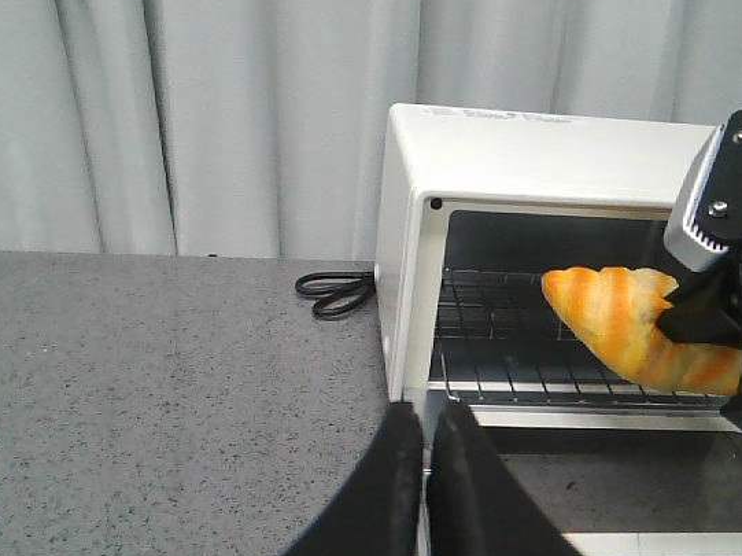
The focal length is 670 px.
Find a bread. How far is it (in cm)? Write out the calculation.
Location: (612, 306)
Edges: (585, 268), (710, 392)
Size in the image = √((710 - 585)² + (392 - 268)²) = 176 px
Actual size ≈ 10.2 cm
Depth = focal length × actual size / size in the image = 670 × 10.2 / 176 = 38.8 cm
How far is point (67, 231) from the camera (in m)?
0.686
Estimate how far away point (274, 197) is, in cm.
71.0
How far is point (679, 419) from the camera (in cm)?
49.8
